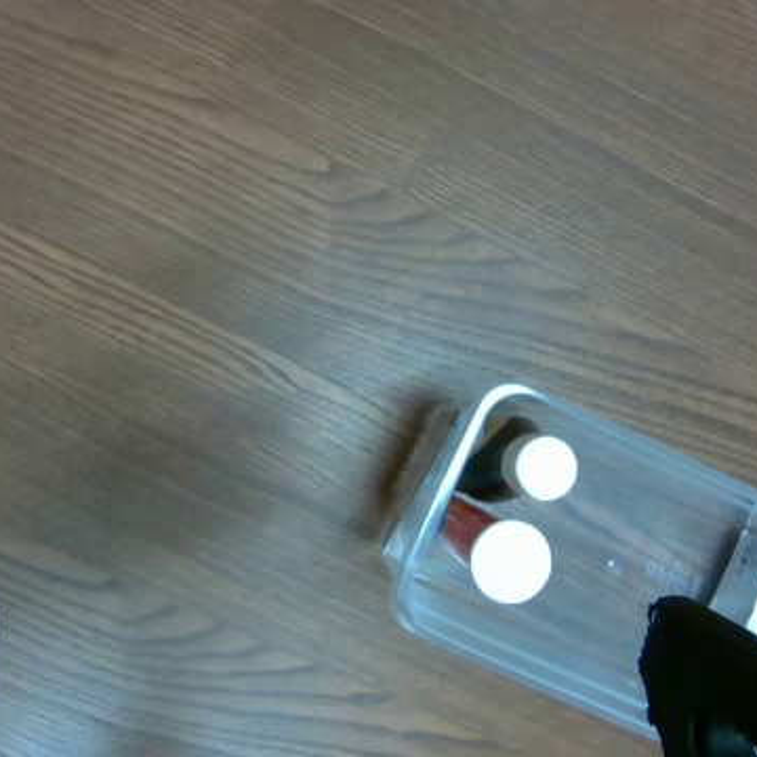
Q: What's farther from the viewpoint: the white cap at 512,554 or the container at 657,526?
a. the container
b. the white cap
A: a. the container
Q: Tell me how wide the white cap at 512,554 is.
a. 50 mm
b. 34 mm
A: b. 34 mm
